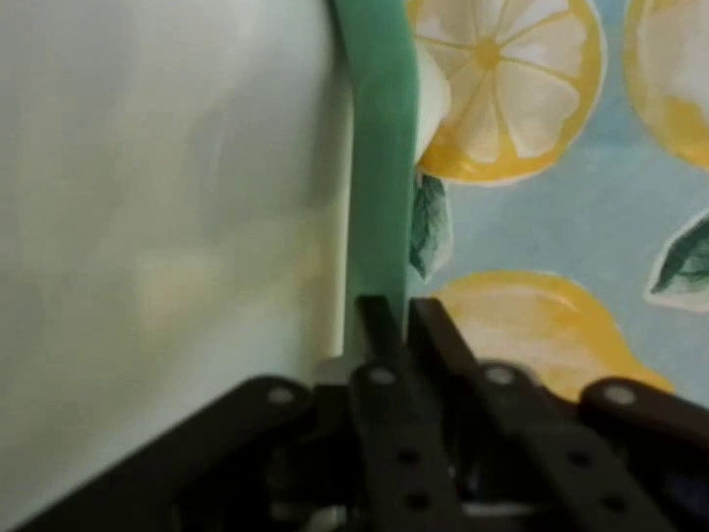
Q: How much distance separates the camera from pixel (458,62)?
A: 24.6 centimetres from the camera.
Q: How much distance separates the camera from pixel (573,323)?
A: 22.7 centimetres from the camera.
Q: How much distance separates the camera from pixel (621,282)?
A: 22.0 centimetres from the camera.
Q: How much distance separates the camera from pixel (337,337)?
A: 19.9 centimetres from the camera.
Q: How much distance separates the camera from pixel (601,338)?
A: 22.3 centimetres from the camera.
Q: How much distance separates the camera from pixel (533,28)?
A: 23.3 centimetres from the camera.
